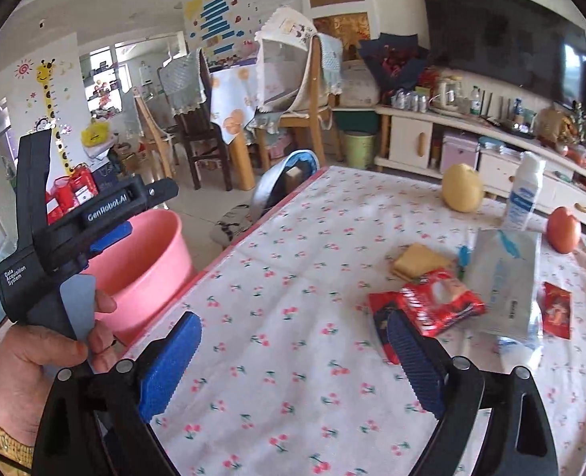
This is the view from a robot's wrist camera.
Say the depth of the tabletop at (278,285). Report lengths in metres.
0.276 metres.
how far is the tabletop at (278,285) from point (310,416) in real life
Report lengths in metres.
0.150 metres.
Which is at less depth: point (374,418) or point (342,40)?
Point (374,418).
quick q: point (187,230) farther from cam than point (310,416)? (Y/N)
Y.
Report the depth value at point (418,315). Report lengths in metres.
0.193 metres.
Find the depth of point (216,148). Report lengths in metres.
1.778 metres.
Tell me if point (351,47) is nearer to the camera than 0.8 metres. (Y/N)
N.
